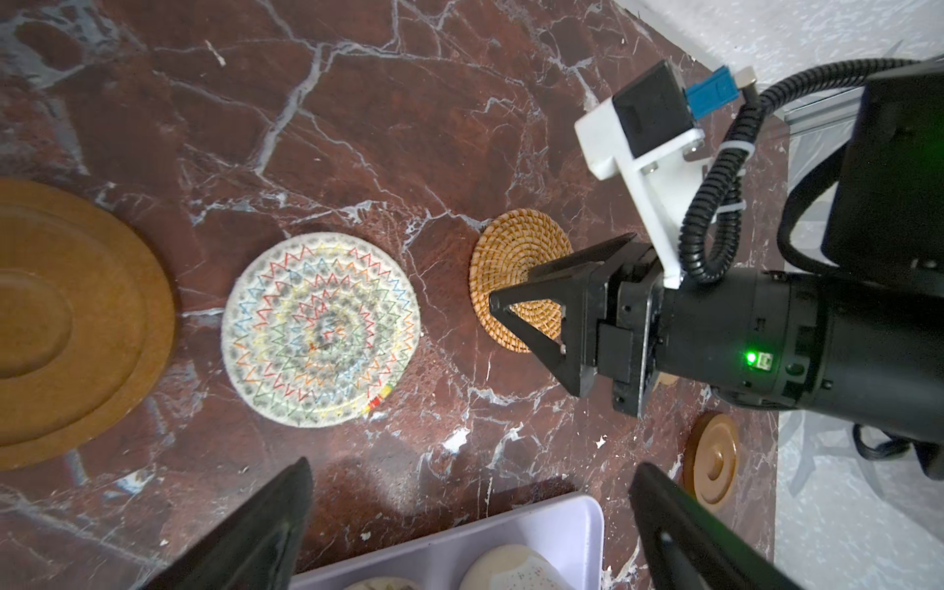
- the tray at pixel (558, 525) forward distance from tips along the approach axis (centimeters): 11.0
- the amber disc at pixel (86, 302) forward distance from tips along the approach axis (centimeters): 6.8
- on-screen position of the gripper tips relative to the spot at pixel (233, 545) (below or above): above
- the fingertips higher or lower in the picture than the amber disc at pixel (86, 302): lower
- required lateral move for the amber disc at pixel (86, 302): left
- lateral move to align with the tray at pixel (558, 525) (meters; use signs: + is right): 0.078
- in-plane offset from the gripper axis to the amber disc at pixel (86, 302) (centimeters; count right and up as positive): [-16.5, 2.0]
